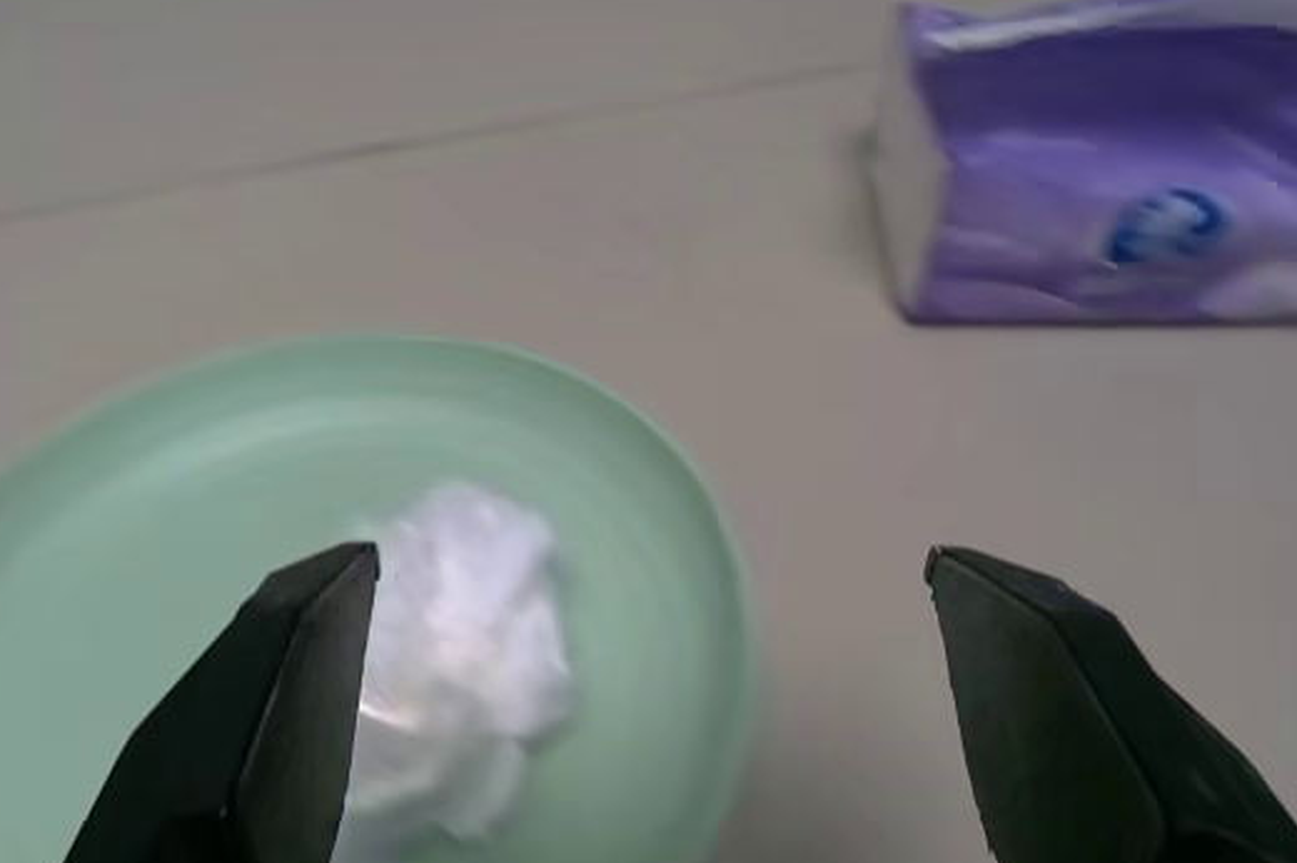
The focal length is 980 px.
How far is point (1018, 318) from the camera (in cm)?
28.1
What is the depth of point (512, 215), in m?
0.344
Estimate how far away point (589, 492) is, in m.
0.231
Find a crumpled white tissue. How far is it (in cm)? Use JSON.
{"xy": [472, 649], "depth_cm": 18.2}
